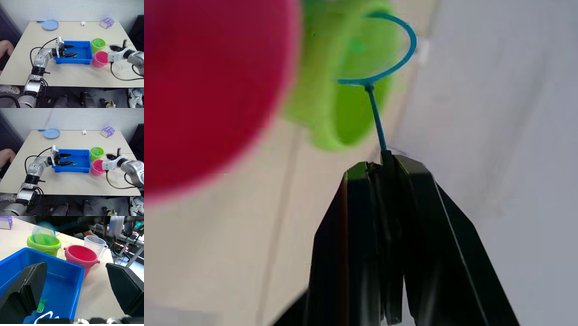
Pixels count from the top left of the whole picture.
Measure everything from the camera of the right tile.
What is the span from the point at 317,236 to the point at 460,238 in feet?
0.104

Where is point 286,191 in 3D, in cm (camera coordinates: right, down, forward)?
(-8.3, 3.2, 31.1)

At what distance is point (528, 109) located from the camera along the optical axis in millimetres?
551

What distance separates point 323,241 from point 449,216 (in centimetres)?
2.9

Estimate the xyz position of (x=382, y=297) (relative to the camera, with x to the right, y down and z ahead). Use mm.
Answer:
(5, 32, 66)

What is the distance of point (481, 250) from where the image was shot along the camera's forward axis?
61 millimetres

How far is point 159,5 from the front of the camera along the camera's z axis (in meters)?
0.146

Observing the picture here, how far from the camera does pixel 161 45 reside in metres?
0.147

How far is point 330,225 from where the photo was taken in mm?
64

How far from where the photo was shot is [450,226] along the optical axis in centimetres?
6.2

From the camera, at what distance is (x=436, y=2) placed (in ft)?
1.736

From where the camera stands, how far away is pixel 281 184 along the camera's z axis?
0.299 meters

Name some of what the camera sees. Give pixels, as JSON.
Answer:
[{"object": "net", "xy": [378, 58]}]
